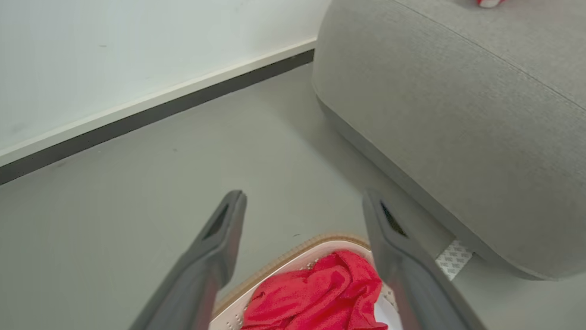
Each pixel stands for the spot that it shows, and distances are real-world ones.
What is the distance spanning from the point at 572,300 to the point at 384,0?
0.592 m

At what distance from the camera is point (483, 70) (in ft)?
1.155

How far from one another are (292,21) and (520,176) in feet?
2.059

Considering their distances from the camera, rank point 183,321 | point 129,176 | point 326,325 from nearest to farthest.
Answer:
point 183,321 < point 326,325 < point 129,176

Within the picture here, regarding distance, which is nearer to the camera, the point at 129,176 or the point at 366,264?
the point at 366,264

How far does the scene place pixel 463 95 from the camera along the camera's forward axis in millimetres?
370

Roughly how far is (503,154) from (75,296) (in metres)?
0.654

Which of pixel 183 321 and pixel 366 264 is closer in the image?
pixel 183 321

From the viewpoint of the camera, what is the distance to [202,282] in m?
0.071

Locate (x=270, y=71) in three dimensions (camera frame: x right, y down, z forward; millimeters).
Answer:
(-60, -261, 817)

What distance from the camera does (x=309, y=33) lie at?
819 millimetres

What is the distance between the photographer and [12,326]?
41.1cm

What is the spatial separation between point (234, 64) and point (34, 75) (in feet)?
1.305

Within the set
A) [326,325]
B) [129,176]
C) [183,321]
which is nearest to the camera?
[183,321]

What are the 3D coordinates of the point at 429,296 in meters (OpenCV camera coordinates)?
(0.031, 0.030, 0.064)

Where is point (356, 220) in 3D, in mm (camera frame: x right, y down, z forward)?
(123, 107, 555)

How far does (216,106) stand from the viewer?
74.4cm

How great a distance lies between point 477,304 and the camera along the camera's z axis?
0.460 m

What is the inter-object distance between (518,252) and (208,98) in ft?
2.317

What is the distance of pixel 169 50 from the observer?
0.613 meters

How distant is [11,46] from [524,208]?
78.9 cm

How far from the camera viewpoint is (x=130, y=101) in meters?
0.633

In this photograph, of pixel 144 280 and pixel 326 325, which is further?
pixel 144 280
